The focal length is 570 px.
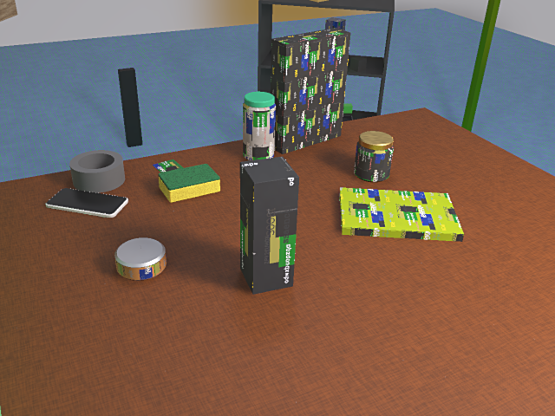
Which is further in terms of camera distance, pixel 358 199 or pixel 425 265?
pixel 358 199

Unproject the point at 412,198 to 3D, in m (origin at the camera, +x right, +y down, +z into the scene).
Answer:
(0.284, -0.021, 1.191)

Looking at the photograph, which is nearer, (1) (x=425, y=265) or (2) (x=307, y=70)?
(1) (x=425, y=265)

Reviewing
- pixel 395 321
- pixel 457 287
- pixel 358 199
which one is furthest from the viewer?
pixel 358 199

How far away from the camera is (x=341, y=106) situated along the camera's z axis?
1443 millimetres

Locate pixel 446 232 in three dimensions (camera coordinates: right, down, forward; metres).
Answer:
(0.322, 0.047, 1.081)

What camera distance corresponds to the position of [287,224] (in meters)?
0.884

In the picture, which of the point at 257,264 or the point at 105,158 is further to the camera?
the point at 105,158

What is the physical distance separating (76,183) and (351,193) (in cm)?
58.4

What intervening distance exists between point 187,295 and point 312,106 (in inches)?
25.34

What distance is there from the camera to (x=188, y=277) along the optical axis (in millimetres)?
967

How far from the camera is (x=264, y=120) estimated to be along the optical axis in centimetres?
128.8

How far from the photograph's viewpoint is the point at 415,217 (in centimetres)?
112.3

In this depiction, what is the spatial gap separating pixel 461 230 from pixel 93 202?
0.734m

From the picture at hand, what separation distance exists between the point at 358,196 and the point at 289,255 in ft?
1.078

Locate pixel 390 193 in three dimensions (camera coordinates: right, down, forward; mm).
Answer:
(241, -30, 1204)

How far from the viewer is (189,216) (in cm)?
113.4

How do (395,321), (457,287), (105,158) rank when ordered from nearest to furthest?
(395,321) < (457,287) < (105,158)

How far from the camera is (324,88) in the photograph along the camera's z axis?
138.0 centimetres

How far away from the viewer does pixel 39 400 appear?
0.739 metres

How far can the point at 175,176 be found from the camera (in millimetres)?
1201

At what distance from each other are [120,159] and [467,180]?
30.79 inches

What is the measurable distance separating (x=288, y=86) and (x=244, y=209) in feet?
1.645
